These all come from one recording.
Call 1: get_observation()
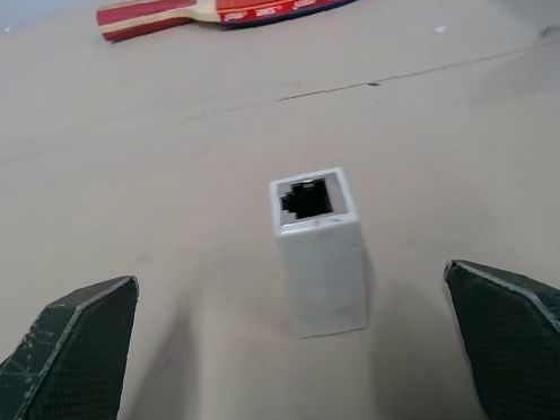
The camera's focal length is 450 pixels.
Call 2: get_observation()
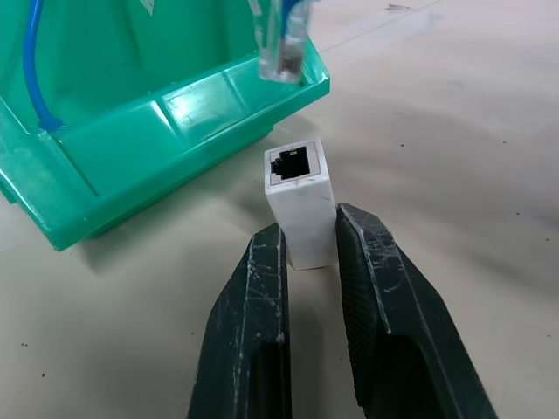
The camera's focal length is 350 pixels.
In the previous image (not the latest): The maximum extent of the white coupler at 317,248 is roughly 4 cm.
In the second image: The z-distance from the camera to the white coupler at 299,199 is 9 cm.
